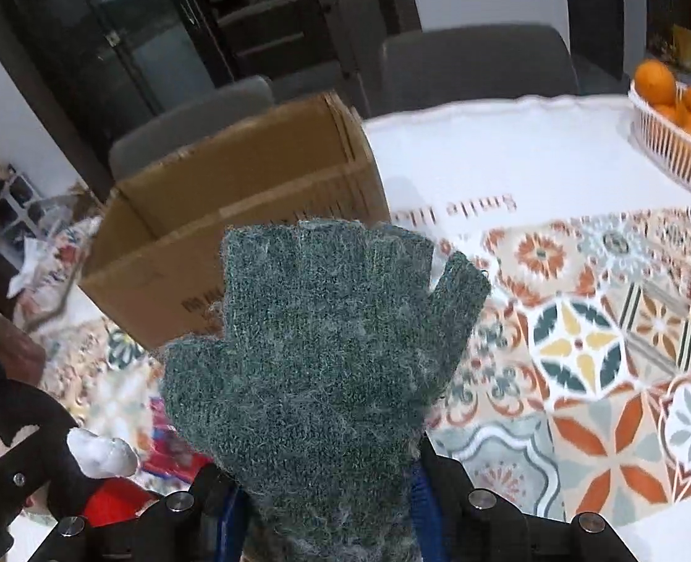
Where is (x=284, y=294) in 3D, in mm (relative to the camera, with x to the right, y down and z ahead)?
(-16, 4, 99)

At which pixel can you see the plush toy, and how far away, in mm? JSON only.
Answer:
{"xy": [69, 483], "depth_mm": 104}

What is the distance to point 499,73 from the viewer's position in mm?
565

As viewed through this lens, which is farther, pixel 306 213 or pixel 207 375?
pixel 306 213

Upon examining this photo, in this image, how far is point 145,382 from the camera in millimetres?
360

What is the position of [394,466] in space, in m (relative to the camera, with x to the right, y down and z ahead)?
(0.013, 0.047, 0.088)

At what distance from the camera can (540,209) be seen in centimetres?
37.4

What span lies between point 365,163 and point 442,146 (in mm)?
313

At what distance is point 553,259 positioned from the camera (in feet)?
1.078

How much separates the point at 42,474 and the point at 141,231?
304mm

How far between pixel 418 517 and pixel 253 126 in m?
0.339

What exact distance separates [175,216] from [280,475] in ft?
1.172

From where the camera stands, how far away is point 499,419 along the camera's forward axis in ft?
0.823

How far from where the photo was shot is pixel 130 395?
0.353 metres

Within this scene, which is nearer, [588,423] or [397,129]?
[588,423]

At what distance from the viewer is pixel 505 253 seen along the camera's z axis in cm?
34.8

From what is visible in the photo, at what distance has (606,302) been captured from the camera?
0.285m

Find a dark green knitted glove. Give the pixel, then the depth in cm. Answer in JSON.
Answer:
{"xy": [323, 386], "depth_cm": 8.8}

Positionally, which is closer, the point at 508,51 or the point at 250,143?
the point at 250,143
